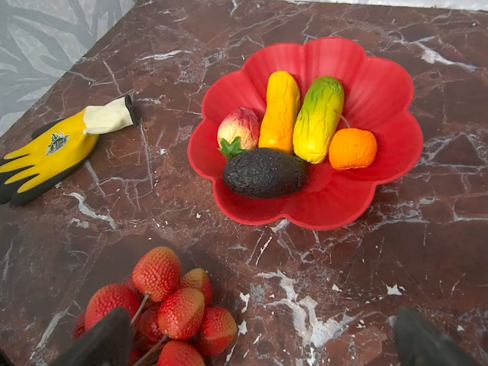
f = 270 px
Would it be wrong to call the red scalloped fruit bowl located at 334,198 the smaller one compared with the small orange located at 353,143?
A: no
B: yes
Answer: B
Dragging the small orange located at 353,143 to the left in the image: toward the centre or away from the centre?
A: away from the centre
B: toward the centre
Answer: B
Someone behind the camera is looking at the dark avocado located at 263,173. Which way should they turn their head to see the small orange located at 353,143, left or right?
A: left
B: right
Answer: B
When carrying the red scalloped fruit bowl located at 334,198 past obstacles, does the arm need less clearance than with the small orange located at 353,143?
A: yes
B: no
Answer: B
